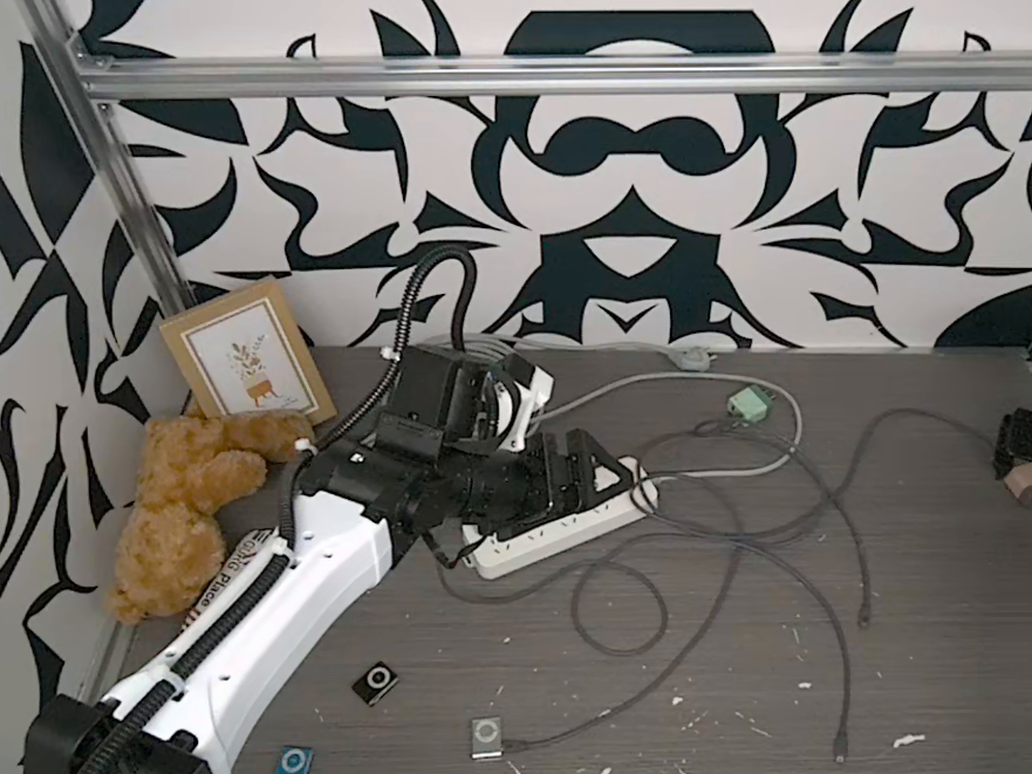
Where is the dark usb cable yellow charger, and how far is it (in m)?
(746, 541), 1.030 m
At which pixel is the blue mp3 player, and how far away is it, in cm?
(293, 765), 86.7 cm
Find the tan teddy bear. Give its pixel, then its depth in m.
(193, 467), 0.988 m
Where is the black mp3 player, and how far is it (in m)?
(377, 680), 0.918 m
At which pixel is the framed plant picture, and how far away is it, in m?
(243, 353), 1.070 m
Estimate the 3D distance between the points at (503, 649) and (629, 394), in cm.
39.2
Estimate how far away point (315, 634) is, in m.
0.523
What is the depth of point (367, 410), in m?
0.634
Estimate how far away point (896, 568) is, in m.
1.022
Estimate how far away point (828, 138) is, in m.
1.021
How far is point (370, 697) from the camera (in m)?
0.911
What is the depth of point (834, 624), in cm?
97.7
